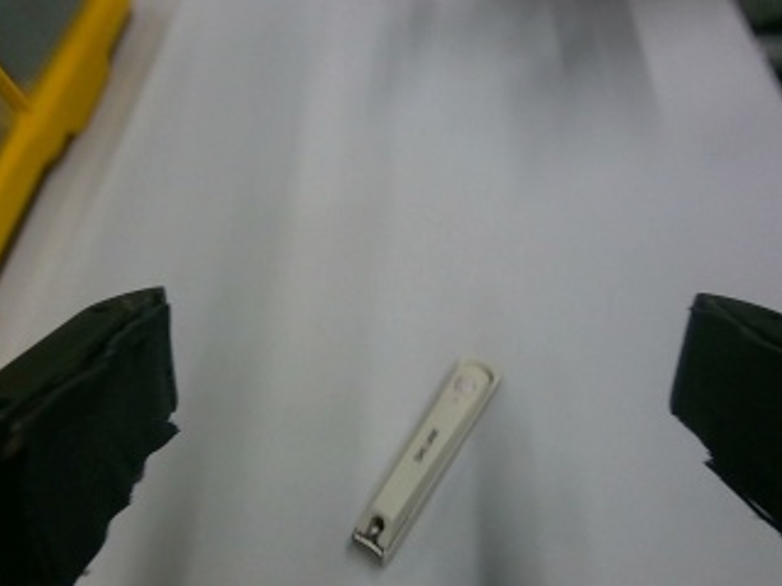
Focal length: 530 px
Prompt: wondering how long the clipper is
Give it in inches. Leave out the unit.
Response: 2.6

